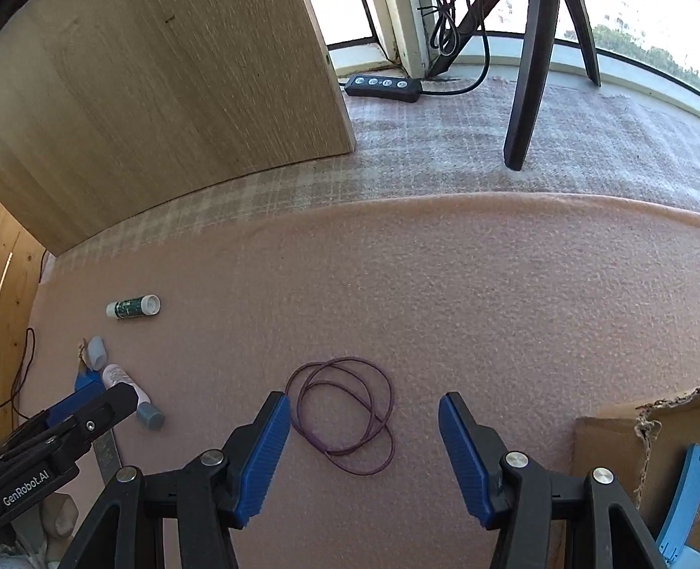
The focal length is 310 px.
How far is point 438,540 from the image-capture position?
10.6 centimetres

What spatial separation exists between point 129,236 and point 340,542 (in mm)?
339

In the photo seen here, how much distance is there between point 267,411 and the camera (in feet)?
0.318

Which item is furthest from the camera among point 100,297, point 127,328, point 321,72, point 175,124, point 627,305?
point 100,297

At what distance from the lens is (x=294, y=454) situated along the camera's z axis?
14.3 centimetres

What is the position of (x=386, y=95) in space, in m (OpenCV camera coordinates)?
(0.029, -0.165, 0.232)

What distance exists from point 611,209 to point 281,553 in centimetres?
28.8

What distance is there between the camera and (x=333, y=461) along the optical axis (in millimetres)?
133

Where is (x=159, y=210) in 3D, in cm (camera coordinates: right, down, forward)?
(-19.4, -8.0, 26.8)

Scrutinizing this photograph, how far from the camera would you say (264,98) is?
0.586 feet

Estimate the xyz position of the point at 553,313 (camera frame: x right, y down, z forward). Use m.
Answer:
(0.103, 0.012, 0.133)

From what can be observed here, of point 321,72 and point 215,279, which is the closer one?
point 321,72

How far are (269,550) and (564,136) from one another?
344 millimetres

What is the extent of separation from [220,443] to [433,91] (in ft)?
0.983

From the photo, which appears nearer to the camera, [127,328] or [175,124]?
[175,124]

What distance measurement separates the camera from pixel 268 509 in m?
0.134

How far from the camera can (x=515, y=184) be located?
16.9 centimetres

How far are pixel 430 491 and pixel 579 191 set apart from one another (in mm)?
200

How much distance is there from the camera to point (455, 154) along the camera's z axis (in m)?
0.191

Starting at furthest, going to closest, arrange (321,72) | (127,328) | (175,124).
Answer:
(127,328) > (175,124) > (321,72)

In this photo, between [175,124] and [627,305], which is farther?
[175,124]

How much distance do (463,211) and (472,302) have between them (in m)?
0.056

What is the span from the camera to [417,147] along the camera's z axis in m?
0.202
